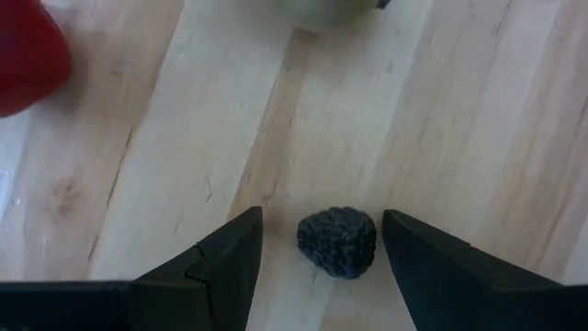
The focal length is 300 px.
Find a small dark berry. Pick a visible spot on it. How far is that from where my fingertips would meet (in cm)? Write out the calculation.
Where the fingertips would meet: at (324, 220), depth ≈ 11.0 cm
Small dark berry: at (339, 241), depth ≈ 9.2 cm
Ahead = object depth − fingertip depth = 9.2 − 11.0 = -1.8 cm
Right of the fingertips ≈ 0.3 cm
Down from the fingertips ≈ 0.4 cm
Straight-line distance = √(ahead² + right² + down²) = √((-1.8)² + 0.3² + 0.4²) = 1.9 cm
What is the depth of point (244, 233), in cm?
8.3
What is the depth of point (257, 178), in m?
0.111
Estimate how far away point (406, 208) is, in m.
0.109
